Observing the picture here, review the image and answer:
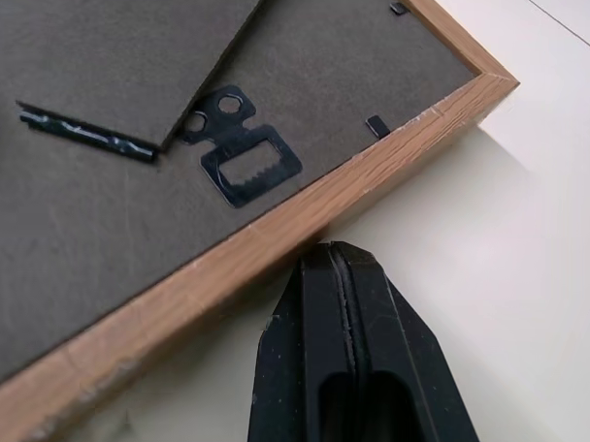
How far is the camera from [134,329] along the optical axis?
66 millimetres

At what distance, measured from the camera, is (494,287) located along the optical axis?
0.111 m

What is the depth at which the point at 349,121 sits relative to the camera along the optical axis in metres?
0.099

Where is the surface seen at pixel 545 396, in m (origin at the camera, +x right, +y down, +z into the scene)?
(0.064, 0.045, 0.097)

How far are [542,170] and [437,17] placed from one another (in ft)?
0.212

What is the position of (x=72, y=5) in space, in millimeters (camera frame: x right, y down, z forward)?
(-57, -55, 97)

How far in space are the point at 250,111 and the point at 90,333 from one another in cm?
6.0

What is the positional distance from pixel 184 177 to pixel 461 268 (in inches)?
3.21

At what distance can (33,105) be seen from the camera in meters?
0.084

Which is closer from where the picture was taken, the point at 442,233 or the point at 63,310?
the point at 63,310

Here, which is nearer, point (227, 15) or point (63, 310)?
point (63, 310)

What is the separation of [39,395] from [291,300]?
0.146 ft

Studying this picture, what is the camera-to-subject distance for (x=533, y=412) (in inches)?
3.73

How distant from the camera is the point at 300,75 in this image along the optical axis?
0.103m

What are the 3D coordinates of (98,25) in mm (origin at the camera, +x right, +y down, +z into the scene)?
(-49, -49, 94)

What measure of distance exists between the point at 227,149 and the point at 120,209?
1.06 inches

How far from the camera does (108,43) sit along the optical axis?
9.2 cm

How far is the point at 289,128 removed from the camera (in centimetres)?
9.5

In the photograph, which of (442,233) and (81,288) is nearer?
(81,288)

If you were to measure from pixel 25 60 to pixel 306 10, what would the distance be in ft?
0.252

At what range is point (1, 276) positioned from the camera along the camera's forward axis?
0.228ft
